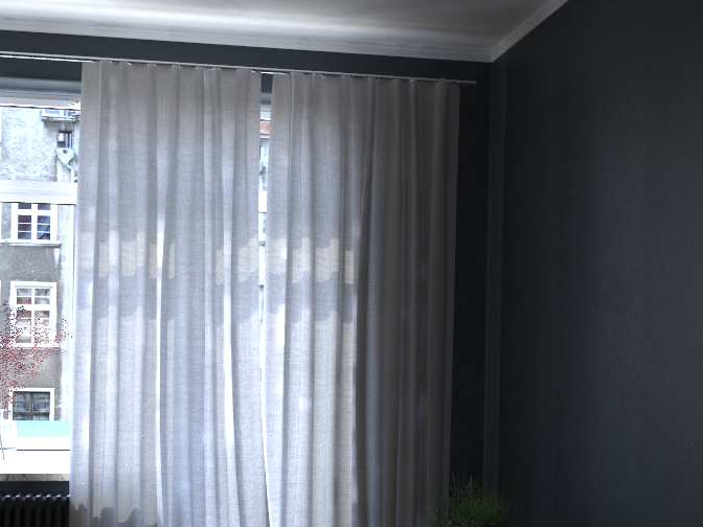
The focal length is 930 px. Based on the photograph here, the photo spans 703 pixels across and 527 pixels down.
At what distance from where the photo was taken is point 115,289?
428cm

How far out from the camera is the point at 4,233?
4.57 meters

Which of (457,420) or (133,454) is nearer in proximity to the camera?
(133,454)

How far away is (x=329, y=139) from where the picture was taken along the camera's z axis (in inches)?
179

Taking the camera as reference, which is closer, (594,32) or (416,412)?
(594,32)

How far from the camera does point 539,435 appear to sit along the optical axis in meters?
4.11

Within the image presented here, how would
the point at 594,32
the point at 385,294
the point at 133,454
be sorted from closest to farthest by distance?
the point at 594,32
the point at 133,454
the point at 385,294

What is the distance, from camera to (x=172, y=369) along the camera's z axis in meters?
4.26

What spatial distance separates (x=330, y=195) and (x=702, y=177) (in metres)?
1.95

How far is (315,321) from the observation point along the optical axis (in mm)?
4426

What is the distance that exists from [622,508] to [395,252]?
5.51 feet

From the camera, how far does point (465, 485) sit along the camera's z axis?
15.5ft

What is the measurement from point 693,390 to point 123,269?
2.52m

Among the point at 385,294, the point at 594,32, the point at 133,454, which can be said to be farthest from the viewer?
the point at 385,294

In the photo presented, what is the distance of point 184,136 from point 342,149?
2.49ft

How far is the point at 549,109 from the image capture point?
13.7ft

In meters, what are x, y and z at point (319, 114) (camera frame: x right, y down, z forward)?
(-0.16, -0.71, 4.50)

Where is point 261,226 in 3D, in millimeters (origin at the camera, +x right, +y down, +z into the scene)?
(-472, -192, 4836)

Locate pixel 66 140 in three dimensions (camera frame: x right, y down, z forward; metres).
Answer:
(-1.44, -0.62, 4.67)

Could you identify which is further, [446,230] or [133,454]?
[446,230]

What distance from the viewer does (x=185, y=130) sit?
4409 mm

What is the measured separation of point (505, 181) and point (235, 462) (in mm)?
1901

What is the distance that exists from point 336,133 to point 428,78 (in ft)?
1.75
